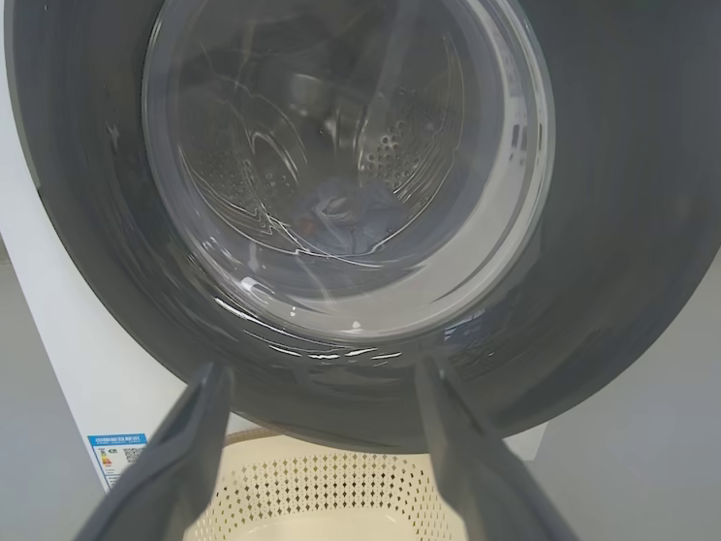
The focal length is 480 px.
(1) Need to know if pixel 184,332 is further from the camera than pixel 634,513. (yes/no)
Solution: no
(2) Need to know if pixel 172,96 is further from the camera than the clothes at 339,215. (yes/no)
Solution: no
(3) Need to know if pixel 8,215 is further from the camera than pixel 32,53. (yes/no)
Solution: yes
